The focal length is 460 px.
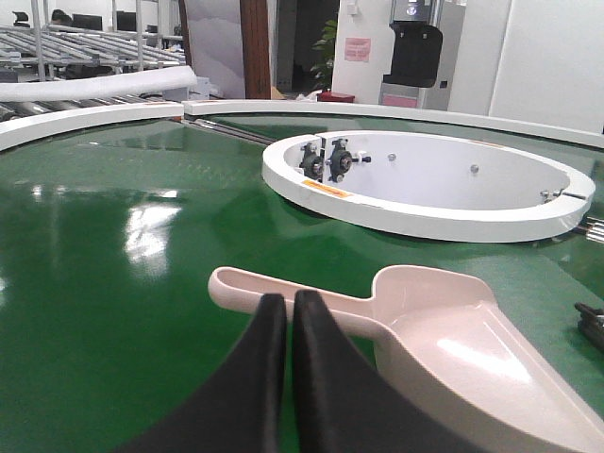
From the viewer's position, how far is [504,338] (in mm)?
420

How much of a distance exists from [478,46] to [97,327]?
3.685 metres

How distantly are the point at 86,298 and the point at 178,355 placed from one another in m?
0.125

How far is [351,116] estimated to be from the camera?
1.691 m

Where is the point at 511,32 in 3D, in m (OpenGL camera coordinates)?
(1.580, 1.232, -3.330)

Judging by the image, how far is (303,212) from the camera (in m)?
0.688

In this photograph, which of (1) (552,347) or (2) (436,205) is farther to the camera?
(2) (436,205)

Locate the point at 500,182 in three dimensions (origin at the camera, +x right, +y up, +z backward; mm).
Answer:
(476, 52, -1050)

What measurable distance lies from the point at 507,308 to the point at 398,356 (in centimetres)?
22.6

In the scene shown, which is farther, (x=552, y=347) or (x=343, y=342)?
(x=552, y=347)

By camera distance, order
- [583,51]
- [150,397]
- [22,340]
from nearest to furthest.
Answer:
[150,397] → [22,340] → [583,51]

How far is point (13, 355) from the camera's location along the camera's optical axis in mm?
357

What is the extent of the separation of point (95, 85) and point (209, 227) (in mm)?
1236

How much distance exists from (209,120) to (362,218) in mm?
853

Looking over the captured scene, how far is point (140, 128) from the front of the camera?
3.866 feet

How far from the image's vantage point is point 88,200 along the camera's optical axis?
675 millimetres

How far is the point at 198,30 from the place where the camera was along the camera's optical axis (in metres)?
2.110

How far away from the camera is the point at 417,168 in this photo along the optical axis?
1.157 meters

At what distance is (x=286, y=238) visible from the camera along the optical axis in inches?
23.69

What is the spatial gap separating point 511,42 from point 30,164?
3427 millimetres

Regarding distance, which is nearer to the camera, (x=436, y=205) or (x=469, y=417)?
(x=469, y=417)

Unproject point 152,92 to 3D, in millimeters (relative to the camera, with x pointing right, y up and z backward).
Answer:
(-510, 425, -1747)

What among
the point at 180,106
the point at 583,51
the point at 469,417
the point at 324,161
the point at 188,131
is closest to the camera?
the point at 469,417
